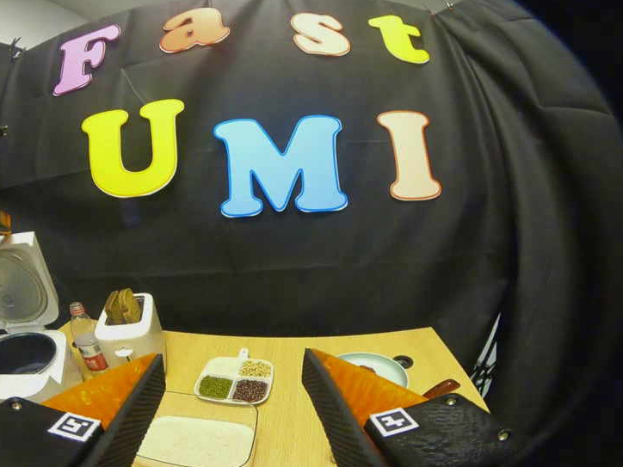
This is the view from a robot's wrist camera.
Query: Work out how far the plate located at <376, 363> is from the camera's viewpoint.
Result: ~54.6 cm
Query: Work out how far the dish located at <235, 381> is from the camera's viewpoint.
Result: ~46.9 cm
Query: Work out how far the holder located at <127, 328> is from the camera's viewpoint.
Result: ~40.1 cm
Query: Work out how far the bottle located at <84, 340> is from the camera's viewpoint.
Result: ~37.4 cm
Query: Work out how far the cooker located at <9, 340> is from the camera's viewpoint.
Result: ~25.5 cm
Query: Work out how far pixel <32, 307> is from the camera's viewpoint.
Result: ~31.5 cm
